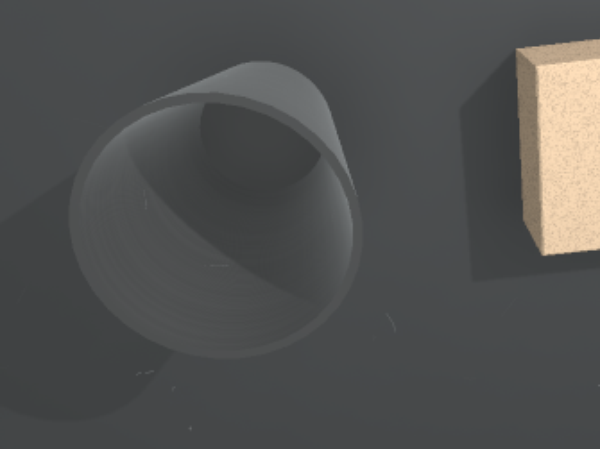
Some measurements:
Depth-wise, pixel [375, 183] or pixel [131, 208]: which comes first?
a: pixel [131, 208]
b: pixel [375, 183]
a
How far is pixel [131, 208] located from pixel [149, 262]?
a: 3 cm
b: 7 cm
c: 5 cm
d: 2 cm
d
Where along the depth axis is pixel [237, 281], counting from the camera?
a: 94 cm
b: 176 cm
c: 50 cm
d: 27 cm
d
